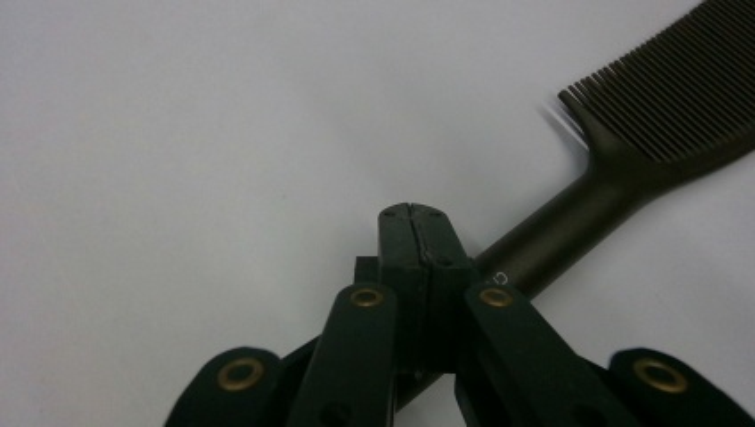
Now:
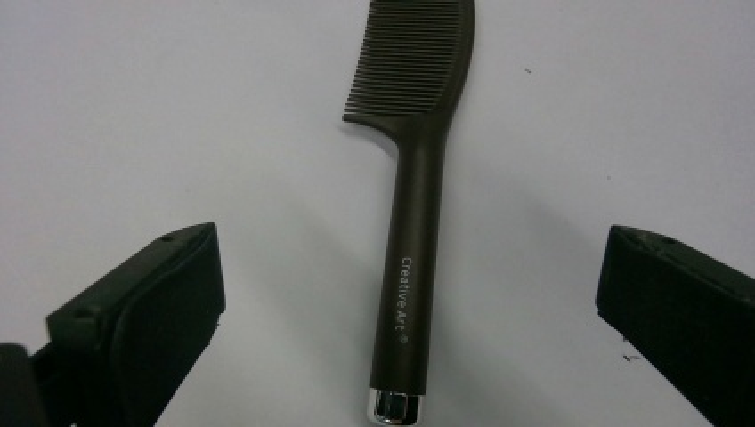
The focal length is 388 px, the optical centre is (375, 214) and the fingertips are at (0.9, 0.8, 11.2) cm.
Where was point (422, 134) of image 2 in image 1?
[629, 178]
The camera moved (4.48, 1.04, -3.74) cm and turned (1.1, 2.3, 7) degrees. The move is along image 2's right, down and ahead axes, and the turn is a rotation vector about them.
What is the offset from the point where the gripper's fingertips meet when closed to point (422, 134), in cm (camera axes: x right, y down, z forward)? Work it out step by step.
In image 1: (629, 178)
Lens distortion: small
Without the rotation = (629, 178) rotated by (-1.1, -2.3, -7) degrees = (601, 157)
Parallax in x = 601 - 422 = 179 px
Pixels from centre = 601 - 375 = 226 px
Depth = (focal length · move right - pixels from centre · move ahead) / parallax = (388 · 4.48 - 226 · (-3.74)) / 179 = (1738.24 - (-845.24)) / 179 = 2583.48 / 179 = 14.4 cm
Right of the camera = (x - centre x) · depth / focal length = (422 - 375) · 14.4 / 388 = 1.7 cm
Down from the camera = (y - centre y) · depth / focal length = (134 - 214) · 14.4 / 388 = -3.0 cm
From the fingertips = (right, down, depth) - fingertips = (1.7, -3.0, 14.4) - (0.9, 0.8, 11.2) = (0.8, -3.8, 3.2) cm
If I closed now, would that point be between the fingertips? no
